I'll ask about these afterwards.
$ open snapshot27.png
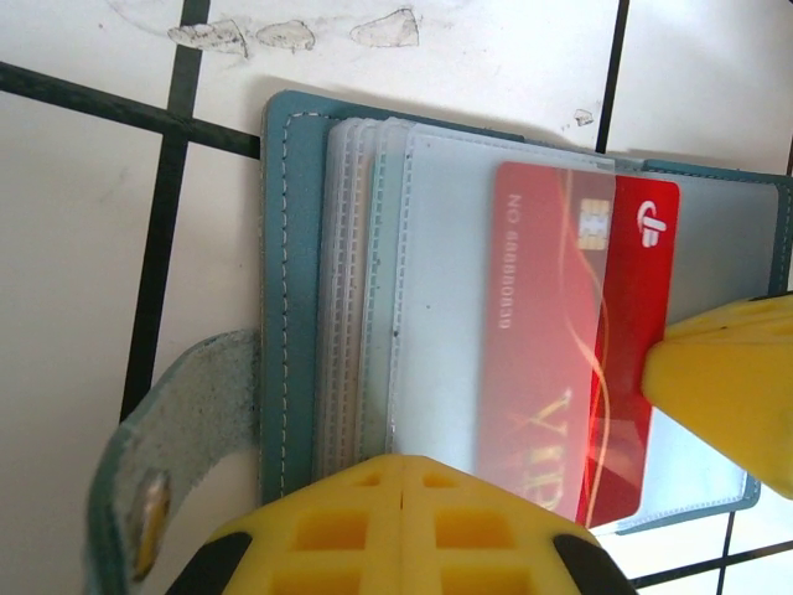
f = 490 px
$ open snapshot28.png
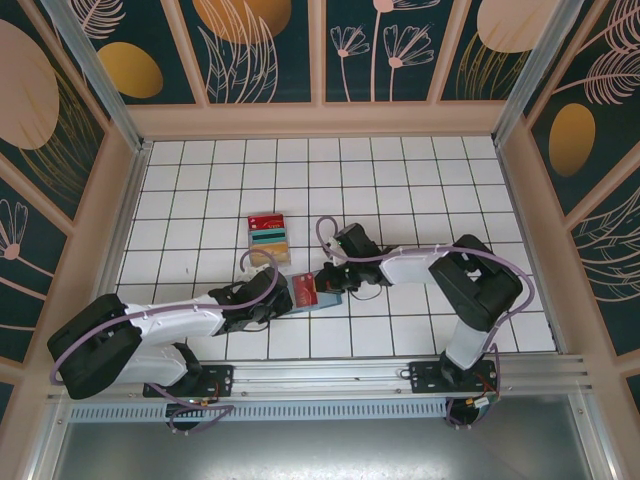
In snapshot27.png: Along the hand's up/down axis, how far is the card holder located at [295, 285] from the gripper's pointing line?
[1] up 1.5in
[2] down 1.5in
[1] up 1.5in
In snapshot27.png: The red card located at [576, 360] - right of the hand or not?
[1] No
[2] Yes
[2] Yes
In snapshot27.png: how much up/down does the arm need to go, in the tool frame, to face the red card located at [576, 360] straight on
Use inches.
up 0.4in
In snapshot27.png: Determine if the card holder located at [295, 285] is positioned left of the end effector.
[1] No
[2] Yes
[2] Yes
